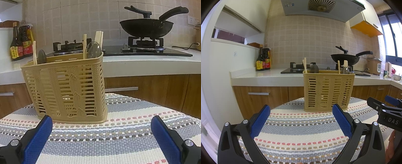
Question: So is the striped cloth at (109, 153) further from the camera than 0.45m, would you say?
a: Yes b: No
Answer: b

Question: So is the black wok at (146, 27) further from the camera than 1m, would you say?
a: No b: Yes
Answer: a

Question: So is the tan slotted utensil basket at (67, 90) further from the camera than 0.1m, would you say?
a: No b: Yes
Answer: b

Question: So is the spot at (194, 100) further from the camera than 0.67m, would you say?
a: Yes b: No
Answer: b

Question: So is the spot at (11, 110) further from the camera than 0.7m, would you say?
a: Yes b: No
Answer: b

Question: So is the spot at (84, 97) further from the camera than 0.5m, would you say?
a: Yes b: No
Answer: b

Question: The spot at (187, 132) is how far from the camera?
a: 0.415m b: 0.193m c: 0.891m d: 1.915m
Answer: b

